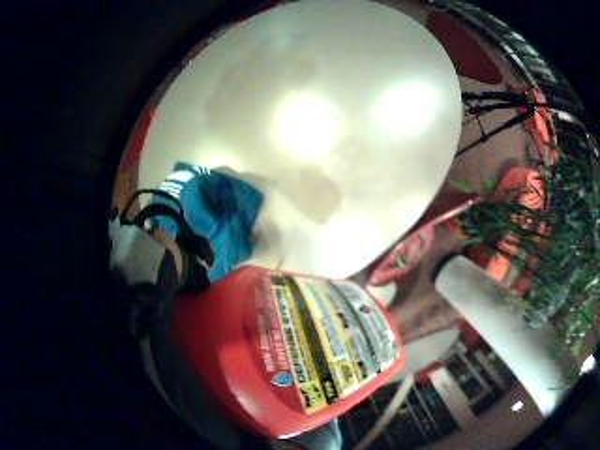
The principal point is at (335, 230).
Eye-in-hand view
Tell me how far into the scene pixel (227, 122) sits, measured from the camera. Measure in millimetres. ~148 millimetres
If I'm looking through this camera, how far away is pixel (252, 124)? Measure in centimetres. ~16.1 centimetres
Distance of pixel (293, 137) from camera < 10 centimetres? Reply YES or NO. NO
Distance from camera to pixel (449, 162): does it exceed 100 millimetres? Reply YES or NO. YES
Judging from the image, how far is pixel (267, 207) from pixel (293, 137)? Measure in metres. ~0.119 metres
